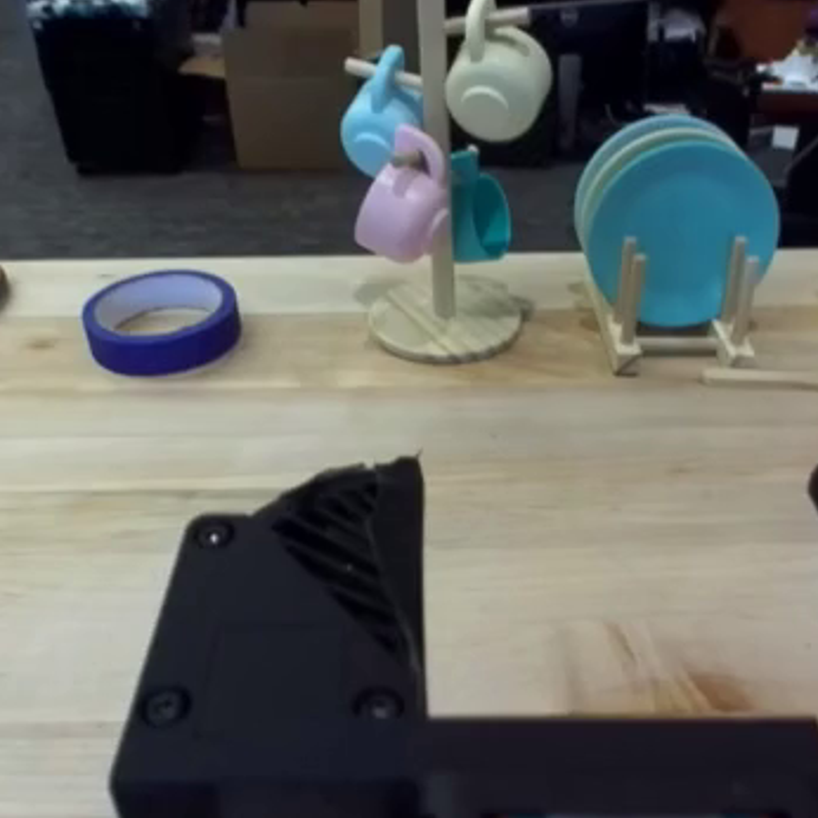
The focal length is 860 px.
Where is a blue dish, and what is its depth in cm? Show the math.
Location: (686, 197)
Edges: (627, 168), (725, 284)
Span in pixels = √((725 - 627)² + (284 - 168)²) = 152 px
Real span ≈ 9.7 cm
Depth = focal length · real span / span in pixels = 860 · 9.7 / 152 = 54.9 cm
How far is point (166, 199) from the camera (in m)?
3.008
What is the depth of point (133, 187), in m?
3.091
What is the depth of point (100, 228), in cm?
281.4
